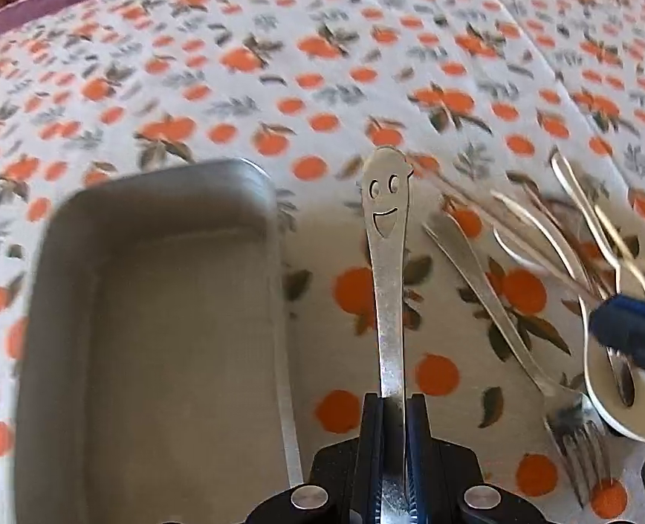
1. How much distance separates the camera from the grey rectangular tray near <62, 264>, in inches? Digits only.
8.4
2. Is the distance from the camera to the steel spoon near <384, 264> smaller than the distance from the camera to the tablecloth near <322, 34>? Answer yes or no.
Yes
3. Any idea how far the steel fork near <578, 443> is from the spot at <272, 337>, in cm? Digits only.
15.8
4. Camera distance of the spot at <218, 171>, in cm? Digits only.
22.0
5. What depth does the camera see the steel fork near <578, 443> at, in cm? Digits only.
17.9
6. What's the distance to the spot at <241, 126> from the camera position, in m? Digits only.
0.312
